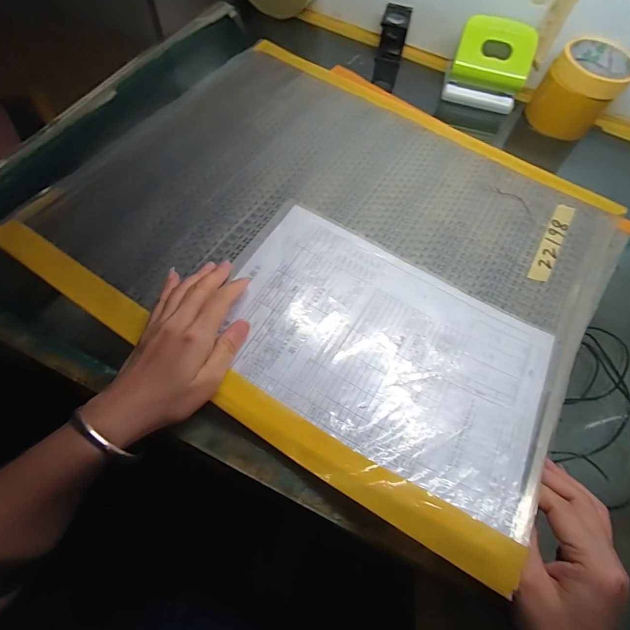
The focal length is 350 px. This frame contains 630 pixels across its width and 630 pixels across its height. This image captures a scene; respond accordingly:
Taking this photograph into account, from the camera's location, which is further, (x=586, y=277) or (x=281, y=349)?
(x=586, y=277)

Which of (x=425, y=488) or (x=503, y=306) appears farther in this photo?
(x=503, y=306)

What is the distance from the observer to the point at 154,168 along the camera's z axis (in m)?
0.415

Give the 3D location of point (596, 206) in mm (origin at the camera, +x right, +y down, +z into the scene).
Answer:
(340, -128, 424)

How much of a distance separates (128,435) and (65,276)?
182 millimetres

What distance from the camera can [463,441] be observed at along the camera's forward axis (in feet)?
0.886

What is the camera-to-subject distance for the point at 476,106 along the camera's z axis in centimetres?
52.5

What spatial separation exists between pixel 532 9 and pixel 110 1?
1.168 m

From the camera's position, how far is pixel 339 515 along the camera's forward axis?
260mm

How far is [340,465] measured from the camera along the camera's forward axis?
263 millimetres

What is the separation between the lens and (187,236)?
36.9 centimetres

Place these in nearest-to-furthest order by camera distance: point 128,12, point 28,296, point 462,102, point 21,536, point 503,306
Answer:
point 21,536, point 503,306, point 28,296, point 462,102, point 128,12

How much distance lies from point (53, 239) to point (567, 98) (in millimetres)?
637

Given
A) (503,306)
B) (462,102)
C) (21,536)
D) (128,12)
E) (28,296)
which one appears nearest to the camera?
(21,536)

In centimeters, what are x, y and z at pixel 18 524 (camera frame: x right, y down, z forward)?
(-19.7, 13.9, 22.5)

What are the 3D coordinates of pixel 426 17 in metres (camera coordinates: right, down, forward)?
(0.165, -0.438, 0.546)

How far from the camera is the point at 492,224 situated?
402 mm

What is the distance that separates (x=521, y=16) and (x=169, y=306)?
0.585 m

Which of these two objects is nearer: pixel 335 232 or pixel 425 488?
pixel 425 488

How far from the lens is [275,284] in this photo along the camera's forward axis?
1.132 feet

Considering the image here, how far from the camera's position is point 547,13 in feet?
1.547

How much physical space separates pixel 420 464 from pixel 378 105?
464 mm

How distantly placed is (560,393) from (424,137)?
35.2cm
